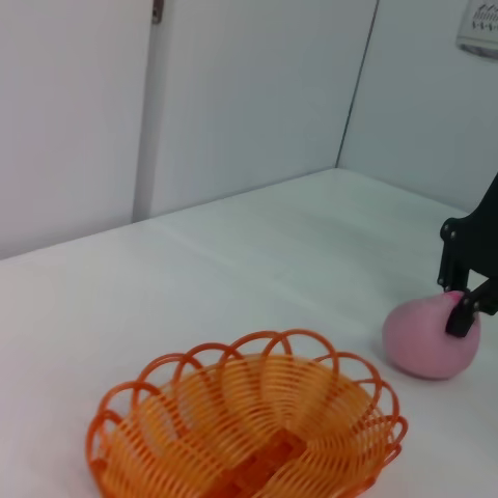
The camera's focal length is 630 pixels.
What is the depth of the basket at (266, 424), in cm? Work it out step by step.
Real span ≈ 15.3 cm
Opposite edges: (98, 413), (398, 413)
Span in pixels = 398 - 98 = 300 px
Depth = focal length × real span / span in pixels = 630 × 15.3 / 300 = 32.1 cm
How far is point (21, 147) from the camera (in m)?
0.453
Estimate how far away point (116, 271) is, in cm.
48.9
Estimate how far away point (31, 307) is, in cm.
42.0
